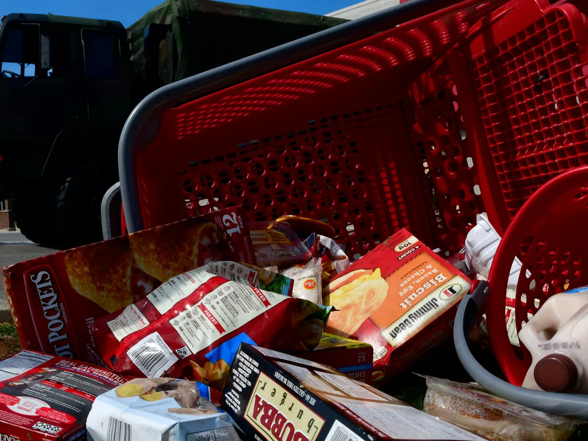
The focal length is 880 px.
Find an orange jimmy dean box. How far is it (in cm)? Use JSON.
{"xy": [397, 302], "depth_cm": 99.1}
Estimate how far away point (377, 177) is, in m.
1.211
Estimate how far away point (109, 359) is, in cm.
93.0
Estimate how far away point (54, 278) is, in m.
0.968
